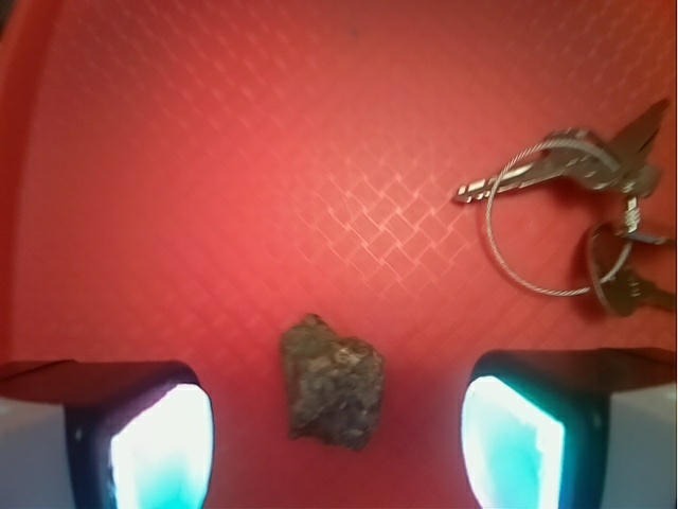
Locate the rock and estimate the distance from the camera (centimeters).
x=332, y=381, 10.6 cm
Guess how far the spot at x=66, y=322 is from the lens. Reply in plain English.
Estimated at 12.7 cm.
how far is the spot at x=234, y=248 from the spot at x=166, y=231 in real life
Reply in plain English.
Best guess: 2.7 cm.
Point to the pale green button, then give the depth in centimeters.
I can't find the pale green button in this picture.
